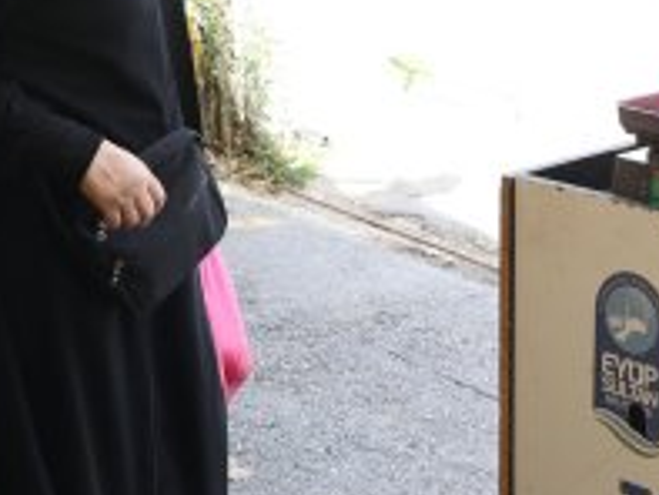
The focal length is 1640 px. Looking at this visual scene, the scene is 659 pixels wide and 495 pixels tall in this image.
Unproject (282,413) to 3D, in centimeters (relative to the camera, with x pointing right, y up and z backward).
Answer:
(-10, -39, -393)

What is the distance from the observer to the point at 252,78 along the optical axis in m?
5.95

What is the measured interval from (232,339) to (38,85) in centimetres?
74

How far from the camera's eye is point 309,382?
4.09 m

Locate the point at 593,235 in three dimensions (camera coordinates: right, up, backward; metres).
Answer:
(0.33, 0.01, -2.05)

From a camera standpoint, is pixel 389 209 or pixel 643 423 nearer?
pixel 643 423

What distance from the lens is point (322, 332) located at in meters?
4.42

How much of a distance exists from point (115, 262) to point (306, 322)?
80.0 inches

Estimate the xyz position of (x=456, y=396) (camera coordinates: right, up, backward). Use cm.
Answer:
(30, -36, -395)

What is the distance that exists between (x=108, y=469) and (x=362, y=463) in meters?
1.07

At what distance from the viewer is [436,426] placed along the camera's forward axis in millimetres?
3800

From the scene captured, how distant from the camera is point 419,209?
5.55 metres

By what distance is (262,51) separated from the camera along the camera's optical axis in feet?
19.4

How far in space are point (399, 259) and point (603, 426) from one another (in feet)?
9.50

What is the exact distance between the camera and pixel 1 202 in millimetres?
2491

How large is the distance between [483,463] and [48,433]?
126 centimetres

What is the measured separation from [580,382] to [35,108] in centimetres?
84

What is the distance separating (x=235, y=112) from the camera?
19.4 feet

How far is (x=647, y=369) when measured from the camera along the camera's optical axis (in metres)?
2.03
